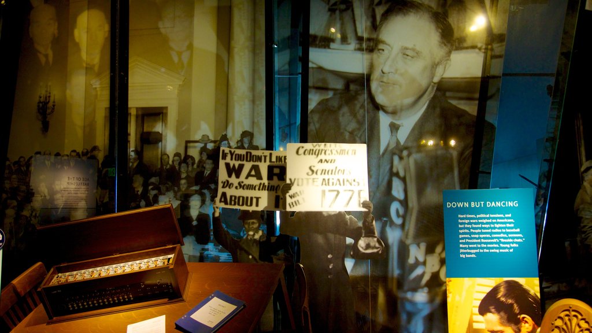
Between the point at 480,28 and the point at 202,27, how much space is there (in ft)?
8.54

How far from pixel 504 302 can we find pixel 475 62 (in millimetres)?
2058

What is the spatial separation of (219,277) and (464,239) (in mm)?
1953

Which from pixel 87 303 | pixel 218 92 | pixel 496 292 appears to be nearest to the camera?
pixel 87 303

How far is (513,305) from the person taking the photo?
2605mm

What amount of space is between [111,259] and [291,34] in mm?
2409

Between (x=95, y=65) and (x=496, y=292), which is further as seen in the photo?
(x=95, y=65)

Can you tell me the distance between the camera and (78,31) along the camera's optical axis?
334cm

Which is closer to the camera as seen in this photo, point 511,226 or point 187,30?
point 511,226

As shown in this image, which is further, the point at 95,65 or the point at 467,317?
the point at 95,65

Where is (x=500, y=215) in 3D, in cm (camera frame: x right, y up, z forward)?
(165, -39, 266)

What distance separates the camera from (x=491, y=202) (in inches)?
106

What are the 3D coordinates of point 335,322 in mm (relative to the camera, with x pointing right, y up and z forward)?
(354, -1417, 2990)

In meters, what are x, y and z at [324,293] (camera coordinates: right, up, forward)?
(0.25, -1.15, 2.99)

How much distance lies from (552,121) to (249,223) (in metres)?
2.86

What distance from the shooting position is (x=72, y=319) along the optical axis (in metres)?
1.82

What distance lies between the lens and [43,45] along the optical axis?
333 cm

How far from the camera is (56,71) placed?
3.34 metres

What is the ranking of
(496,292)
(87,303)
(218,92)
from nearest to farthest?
(87,303) → (496,292) → (218,92)

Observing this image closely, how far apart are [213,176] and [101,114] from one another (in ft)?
4.24

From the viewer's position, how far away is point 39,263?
2.10 meters

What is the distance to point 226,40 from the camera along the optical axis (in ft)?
10.5

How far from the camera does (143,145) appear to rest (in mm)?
3260
